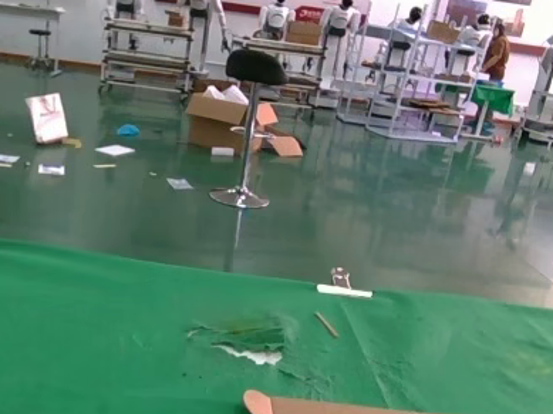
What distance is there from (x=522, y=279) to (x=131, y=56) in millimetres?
4029

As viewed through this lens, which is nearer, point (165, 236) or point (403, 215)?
point (165, 236)

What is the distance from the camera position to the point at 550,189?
15.394 ft

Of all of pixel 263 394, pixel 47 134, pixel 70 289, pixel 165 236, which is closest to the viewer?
pixel 263 394

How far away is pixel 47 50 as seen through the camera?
557.8 cm

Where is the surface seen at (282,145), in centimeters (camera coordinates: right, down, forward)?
(3.5, -47.7, 441.7)

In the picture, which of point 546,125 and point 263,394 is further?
point 546,125

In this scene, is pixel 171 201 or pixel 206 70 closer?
pixel 171 201

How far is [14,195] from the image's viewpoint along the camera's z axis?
2.760m

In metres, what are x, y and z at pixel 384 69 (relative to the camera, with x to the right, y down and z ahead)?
(1.044, -1.353, 5.656)

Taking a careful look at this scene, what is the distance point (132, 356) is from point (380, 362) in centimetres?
28.1

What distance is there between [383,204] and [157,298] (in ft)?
10.206

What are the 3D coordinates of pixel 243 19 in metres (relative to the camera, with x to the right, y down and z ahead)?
(-0.346, -1.944, 5.801)

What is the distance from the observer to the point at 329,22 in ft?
18.506

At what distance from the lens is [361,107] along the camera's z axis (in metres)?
5.998

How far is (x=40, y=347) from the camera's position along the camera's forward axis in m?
0.536

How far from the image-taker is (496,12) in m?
6.152

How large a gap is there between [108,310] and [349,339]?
0.286 m

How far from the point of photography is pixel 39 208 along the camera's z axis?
2.671 meters

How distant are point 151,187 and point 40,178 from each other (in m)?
0.633

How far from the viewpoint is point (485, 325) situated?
78.6 cm

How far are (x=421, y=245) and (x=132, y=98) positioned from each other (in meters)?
3.297

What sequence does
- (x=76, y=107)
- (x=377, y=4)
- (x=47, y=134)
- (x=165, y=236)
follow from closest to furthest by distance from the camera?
1. (x=165, y=236)
2. (x=47, y=134)
3. (x=76, y=107)
4. (x=377, y=4)
